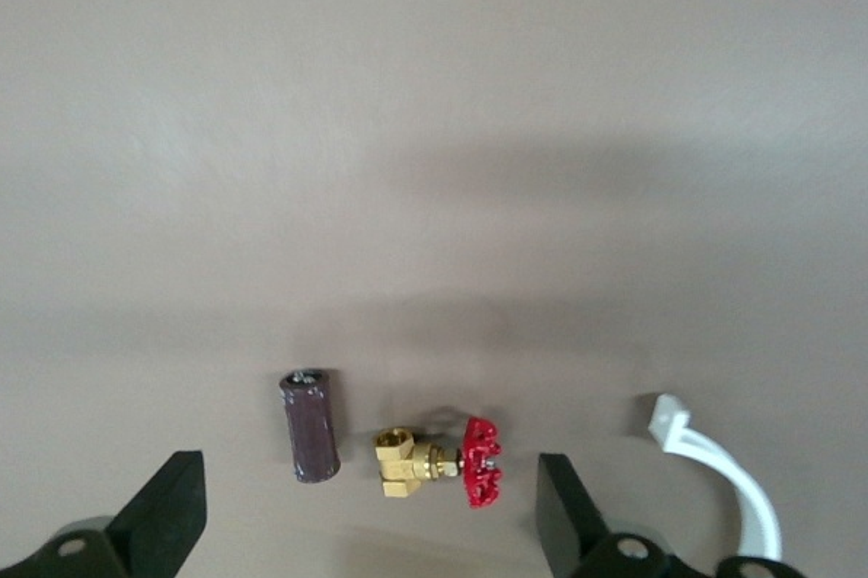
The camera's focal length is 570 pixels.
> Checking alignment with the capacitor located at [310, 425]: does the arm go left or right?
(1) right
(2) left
(2)
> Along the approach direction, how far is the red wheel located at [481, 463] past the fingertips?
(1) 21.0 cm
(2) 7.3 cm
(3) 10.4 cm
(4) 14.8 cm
(4)
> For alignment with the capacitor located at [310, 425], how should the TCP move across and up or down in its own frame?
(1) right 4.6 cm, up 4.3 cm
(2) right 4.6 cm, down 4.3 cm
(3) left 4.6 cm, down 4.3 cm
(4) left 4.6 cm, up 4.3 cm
(3)
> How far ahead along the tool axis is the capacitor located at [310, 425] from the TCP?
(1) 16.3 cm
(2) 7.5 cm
(1)
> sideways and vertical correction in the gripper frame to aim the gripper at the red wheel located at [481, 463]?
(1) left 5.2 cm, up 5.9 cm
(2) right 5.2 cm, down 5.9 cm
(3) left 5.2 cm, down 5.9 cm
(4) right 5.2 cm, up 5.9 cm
(2)
